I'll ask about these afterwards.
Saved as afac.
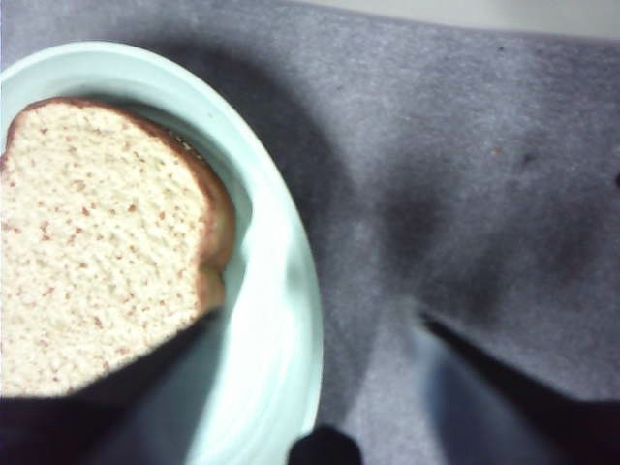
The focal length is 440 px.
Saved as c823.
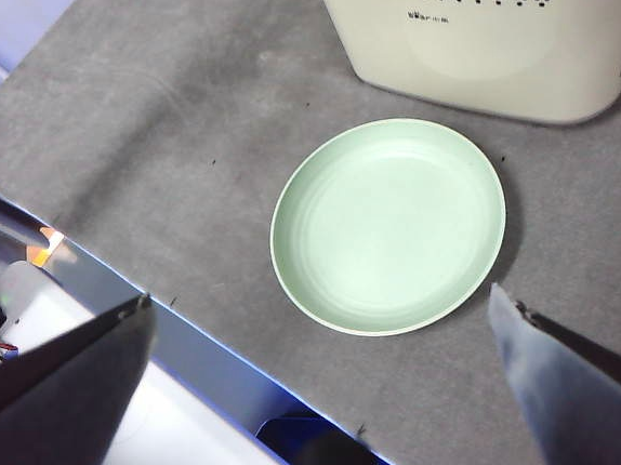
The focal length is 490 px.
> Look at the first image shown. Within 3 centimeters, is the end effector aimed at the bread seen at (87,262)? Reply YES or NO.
NO
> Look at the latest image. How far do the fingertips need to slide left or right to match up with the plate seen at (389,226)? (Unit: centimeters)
right 6
